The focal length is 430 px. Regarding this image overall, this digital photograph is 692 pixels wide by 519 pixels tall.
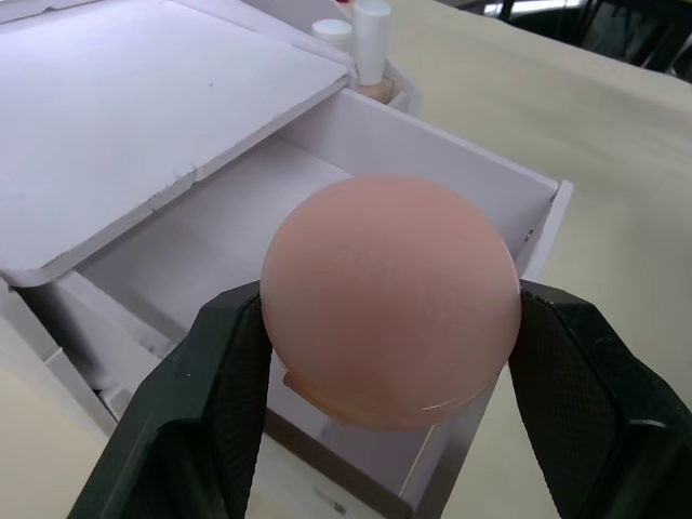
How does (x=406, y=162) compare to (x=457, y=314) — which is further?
(x=406, y=162)

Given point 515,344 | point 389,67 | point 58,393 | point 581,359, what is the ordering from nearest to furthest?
point 581,359, point 515,344, point 58,393, point 389,67

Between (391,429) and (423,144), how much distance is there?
133 mm

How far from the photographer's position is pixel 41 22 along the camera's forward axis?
0.199 m

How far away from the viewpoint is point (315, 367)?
0.267ft

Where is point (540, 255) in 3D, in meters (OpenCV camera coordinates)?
(0.058, 0.000, 0.124)

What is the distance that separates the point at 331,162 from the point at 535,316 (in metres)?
0.152

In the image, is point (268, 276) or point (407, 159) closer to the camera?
point (268, 276)

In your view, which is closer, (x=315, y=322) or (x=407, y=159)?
(x=315, y=322)

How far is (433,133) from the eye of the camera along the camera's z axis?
17.8 centimetres

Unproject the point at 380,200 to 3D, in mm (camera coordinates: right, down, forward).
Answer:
(8, -12, 95)

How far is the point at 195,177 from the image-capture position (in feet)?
0.458

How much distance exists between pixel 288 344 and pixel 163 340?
0.101 ft

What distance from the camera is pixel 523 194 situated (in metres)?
0.167

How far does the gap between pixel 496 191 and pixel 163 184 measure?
12.6 centimetres

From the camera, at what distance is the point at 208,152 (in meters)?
0.148

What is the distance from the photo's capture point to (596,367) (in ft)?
0.210

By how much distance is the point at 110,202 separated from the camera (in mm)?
125

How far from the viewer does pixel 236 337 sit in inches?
2.97

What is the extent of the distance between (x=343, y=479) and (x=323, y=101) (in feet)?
0.545

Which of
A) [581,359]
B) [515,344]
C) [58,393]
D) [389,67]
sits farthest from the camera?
[389,67]

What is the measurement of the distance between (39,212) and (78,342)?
0.126ft

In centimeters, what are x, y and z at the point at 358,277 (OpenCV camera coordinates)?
(0.3, 0.4, 8.7)
